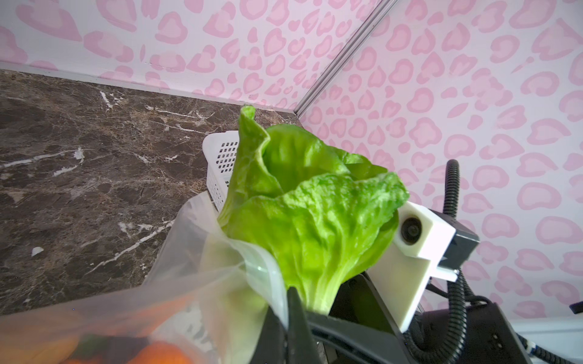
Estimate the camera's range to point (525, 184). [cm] 52.8
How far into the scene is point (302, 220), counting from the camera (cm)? 9.3
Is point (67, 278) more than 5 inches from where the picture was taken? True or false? True.
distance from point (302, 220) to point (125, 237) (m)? 0.331
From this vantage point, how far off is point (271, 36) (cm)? 55.4
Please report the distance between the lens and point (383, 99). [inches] 27.8
